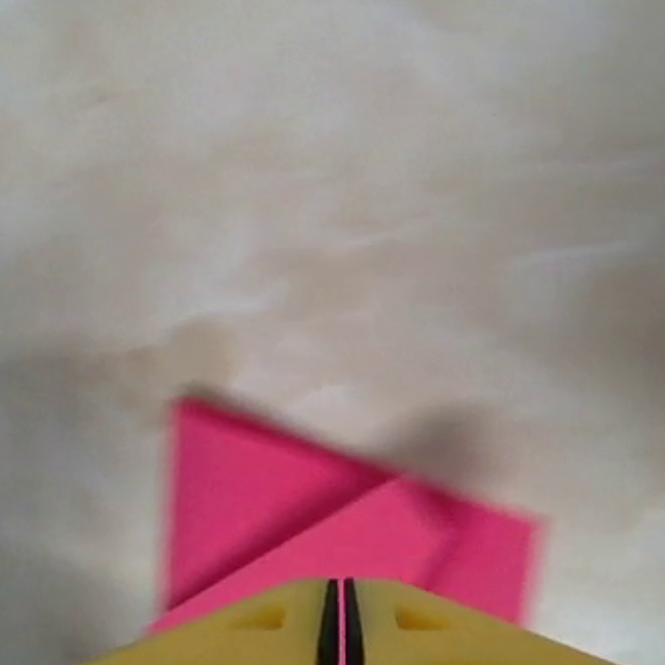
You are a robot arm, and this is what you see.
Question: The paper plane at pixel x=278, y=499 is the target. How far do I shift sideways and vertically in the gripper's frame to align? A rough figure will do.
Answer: 13 millimetres left and 35 millimetres down

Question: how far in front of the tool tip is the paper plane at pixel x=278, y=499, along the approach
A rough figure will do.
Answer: ~66 millimetres

